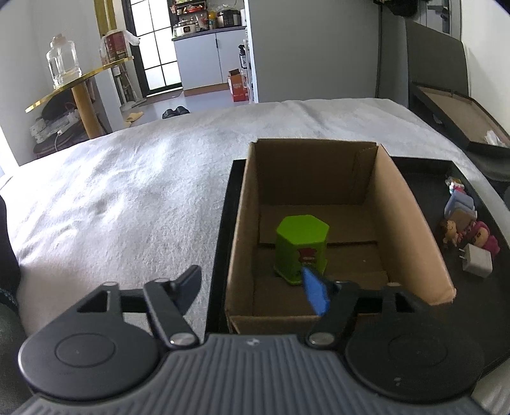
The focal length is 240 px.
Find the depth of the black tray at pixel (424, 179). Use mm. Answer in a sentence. The distance from the camera to the black tray at pixel (424, 179) is 311 mm.
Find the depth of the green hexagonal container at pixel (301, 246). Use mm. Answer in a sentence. The distance from the camera to the green hexagonal container at pixel (301, 246) is 187 mm.
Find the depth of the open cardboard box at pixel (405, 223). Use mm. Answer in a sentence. The distance from the camera to the open cardboard box at pixel (405, 223) is 172 mm.
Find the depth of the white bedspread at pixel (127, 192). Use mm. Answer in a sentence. The distance from the camera to the white bedspread at pixel (127, 192) is 373 mm.
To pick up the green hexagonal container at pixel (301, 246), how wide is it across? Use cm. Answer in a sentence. The green hexagonal container at pixel (301, 246) is roughly 4.4 cm across.
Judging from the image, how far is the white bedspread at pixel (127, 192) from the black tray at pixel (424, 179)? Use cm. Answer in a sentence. Taking depth into account, the white bedspread at pixel (127, 192) and the black tray at pixel (424, 179) are 50.2 cm apart.
